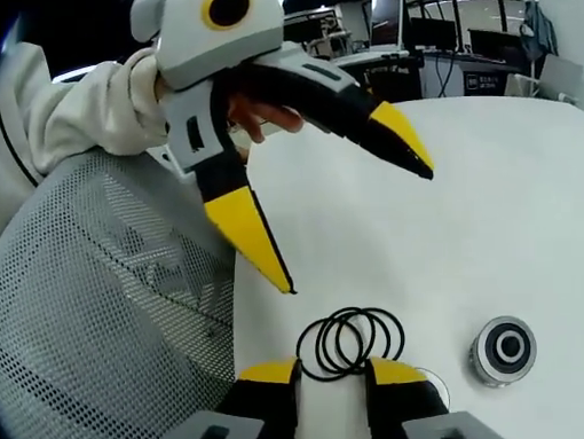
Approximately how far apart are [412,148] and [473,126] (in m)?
0.33

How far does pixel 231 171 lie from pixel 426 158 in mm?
99

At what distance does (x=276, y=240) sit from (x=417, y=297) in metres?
0.14

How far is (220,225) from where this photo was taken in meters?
0.09

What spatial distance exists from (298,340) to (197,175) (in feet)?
0.39

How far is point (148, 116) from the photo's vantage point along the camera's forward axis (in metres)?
0.16

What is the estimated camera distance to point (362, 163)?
0.29 m

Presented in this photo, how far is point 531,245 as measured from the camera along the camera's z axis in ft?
0.41

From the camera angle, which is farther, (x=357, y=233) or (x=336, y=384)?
(x=357, y=233)

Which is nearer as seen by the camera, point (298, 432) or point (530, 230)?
point (298, 432)

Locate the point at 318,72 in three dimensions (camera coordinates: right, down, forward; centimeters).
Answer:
(1.3, -9.0, 12.7)

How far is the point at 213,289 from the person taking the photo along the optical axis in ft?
0.73

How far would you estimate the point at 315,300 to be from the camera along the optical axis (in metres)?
0.17

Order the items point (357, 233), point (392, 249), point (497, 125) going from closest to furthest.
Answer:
point (392, 249) → point (357, 233) → point (497, 125)

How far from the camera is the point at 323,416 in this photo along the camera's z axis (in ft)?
0.34

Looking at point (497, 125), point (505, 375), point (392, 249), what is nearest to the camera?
point (505, 375)

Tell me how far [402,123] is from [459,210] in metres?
0.12

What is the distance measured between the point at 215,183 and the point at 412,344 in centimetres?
13.9

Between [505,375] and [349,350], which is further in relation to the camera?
[349,350]

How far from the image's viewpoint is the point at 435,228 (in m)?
0.18

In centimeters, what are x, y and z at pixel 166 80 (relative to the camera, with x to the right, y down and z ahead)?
(-7.7, -8.3, 11.3)

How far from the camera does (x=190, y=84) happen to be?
121mm

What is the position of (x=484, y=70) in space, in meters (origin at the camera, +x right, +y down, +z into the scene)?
(1.491, -1.309, 1.224)
